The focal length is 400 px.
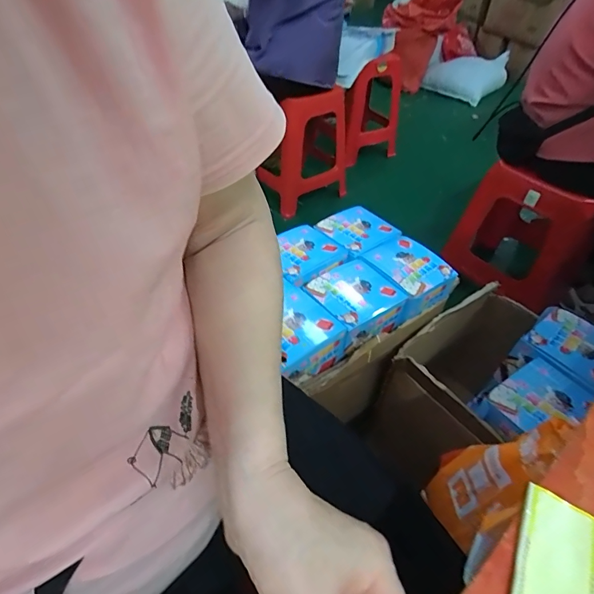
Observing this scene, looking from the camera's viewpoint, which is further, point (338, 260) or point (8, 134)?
point (338, 260)

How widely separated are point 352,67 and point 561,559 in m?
1.95

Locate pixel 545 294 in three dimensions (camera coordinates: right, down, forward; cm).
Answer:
(89.9, -0.7, 145.1)

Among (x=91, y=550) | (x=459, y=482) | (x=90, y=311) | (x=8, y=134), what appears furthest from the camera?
(x=459, y=482)

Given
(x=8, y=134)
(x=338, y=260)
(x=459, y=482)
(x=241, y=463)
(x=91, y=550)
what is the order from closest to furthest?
(x=8, y=134), (x=241, y=463), (x=91, y=550), (x=459, y=482), (x=338, y=260)

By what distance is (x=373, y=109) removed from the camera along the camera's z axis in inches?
84.61

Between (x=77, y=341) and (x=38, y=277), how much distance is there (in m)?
0.04

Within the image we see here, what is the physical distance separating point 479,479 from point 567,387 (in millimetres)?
325

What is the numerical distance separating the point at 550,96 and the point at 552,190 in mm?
223

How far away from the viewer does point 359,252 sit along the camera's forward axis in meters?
0.92

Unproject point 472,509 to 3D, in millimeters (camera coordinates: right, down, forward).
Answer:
(228, 275, 520)

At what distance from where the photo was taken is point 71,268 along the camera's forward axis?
0.528ft

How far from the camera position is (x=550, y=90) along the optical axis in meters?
0.95

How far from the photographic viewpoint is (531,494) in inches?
10.99

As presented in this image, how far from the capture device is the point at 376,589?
0.690 ft

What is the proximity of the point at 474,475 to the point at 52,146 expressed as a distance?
564 millimetres

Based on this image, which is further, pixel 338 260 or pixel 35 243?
pixel 338 260

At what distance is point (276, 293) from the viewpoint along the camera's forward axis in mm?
311

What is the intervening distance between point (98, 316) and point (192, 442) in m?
0.15

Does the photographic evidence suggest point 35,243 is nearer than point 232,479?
Yes

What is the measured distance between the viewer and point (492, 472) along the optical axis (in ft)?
1.59

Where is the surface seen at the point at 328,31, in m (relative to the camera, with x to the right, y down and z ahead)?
(0.109, -0.931, 1.402)

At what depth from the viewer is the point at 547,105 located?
0.97 meters
